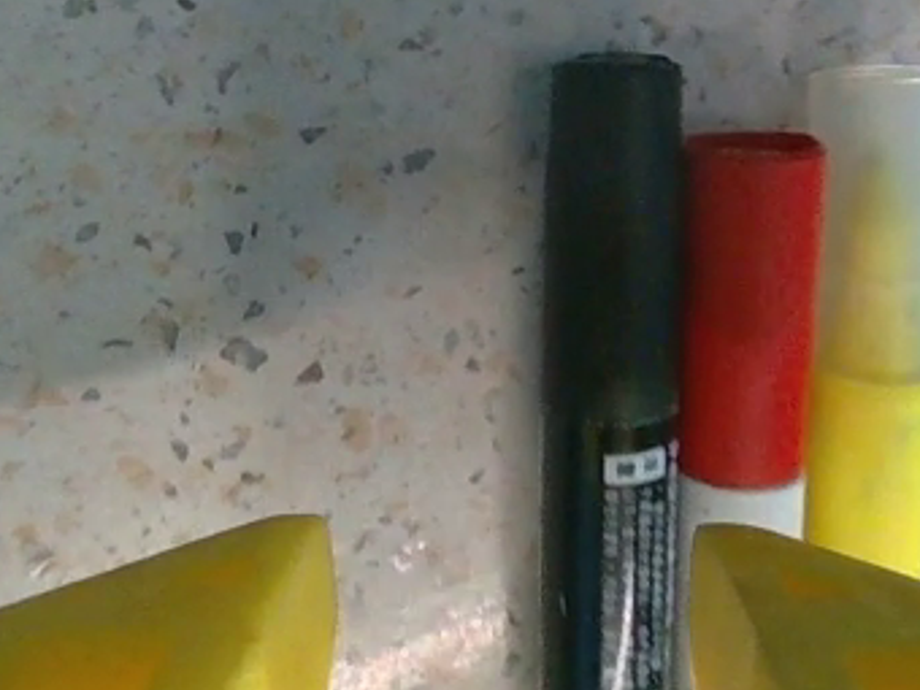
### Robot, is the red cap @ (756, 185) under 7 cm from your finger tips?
yes

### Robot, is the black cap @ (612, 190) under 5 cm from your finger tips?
yes

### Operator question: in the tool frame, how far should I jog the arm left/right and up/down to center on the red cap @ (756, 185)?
right by 2.5 cm, up by 2.3 cm

